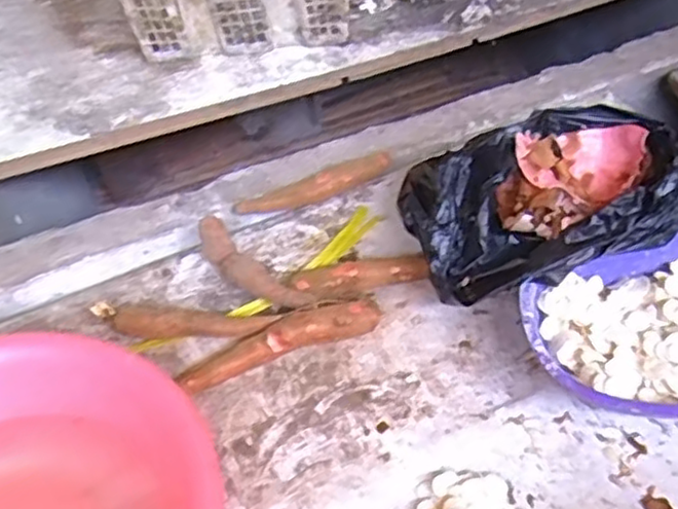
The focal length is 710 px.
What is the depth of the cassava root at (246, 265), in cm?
79.4
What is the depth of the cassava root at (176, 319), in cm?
74.9
